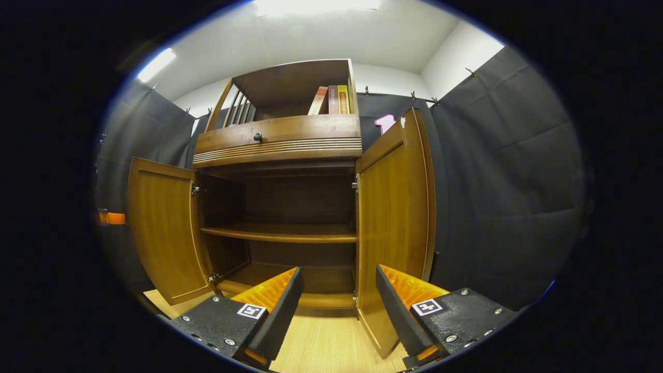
lens-to-inner shelf seen at (x=279, y=233) distance (centimetres): 48.3
point (x=434, y=282) distance to camera (centimetres): 83.0
the shoe cabinet seen at (x=279, y=139) depth value (centimetres): 43.3
shallower of the books seen at (x=331, y=99) and point (x=351, y=299): point (x=351, y=299)
point (x=326, y=155) distance from lens (centimetres): 42.1
measured depth of point (x=444, y=250) (centimetres): 83.6
